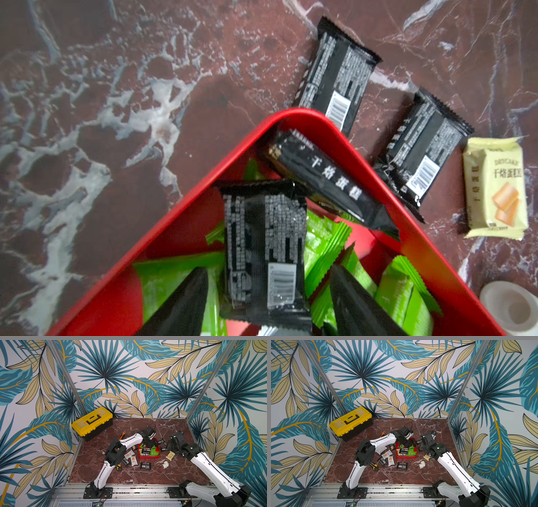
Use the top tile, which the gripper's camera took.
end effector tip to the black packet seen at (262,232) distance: 2.0 centimetres
